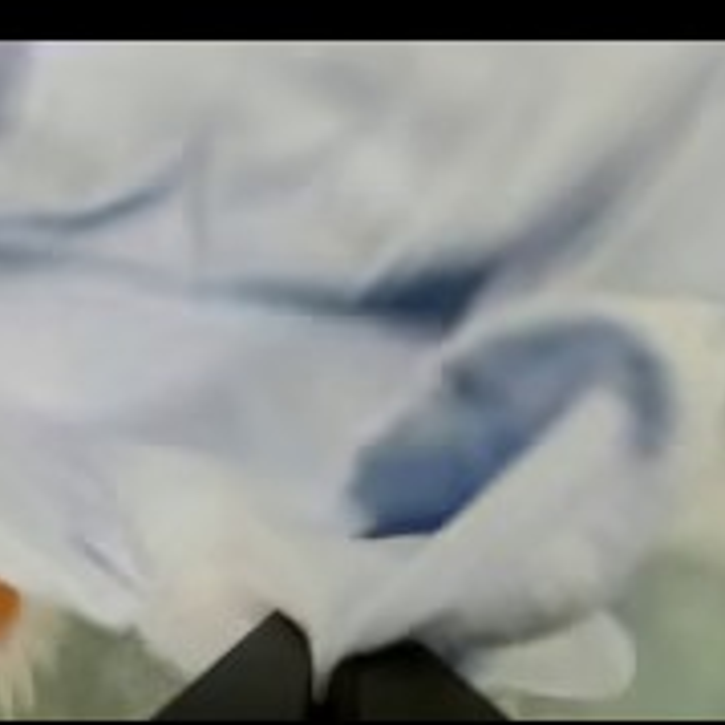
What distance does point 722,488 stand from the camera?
1.118ft

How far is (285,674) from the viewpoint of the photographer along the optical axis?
0.470 ft

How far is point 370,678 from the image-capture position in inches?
5.71

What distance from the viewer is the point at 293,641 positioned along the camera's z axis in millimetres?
158

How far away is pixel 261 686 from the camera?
0.138m

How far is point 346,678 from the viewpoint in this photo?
0.154 m

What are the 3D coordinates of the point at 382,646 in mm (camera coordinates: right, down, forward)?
(4, 49, 157)

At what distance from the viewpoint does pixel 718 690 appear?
32.8cm

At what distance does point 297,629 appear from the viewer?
0.165 meters

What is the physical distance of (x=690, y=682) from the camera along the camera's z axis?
33.2cm
